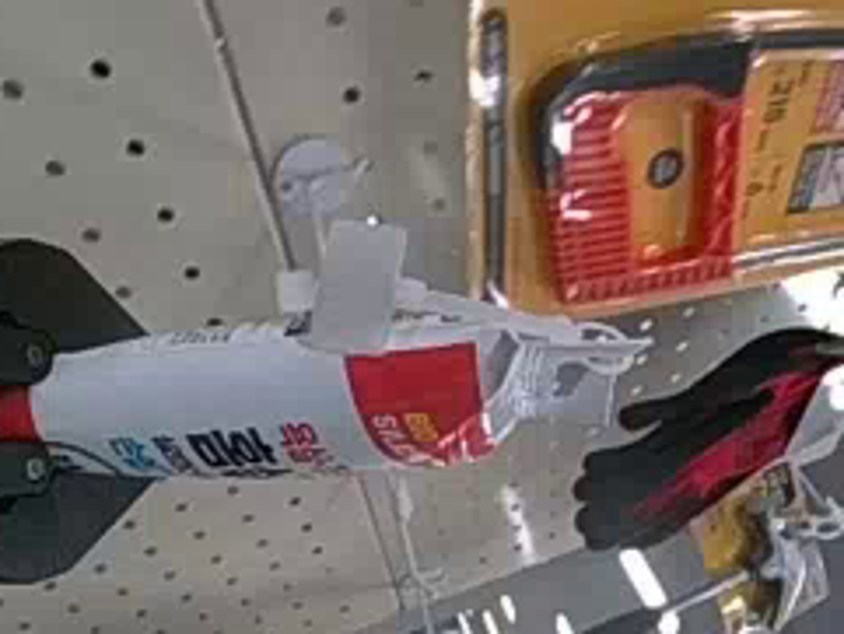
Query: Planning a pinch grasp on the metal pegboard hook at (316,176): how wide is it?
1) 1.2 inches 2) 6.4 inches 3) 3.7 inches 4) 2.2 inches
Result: 1) 1.2 inches
